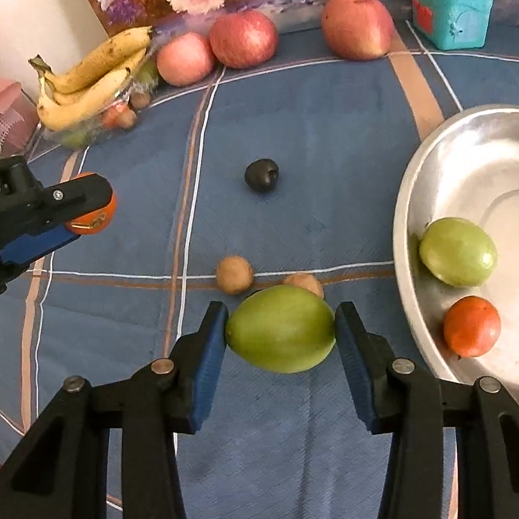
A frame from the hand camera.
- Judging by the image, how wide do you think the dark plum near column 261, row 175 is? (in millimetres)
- 27 millimetres
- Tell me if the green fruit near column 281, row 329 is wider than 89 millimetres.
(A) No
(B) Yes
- (A)
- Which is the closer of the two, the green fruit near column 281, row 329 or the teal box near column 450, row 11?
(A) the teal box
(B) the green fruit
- (B)
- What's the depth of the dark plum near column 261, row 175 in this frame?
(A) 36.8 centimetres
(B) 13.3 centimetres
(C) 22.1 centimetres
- (C)
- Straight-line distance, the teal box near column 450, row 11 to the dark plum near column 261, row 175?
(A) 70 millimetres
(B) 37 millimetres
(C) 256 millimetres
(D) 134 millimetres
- (C)
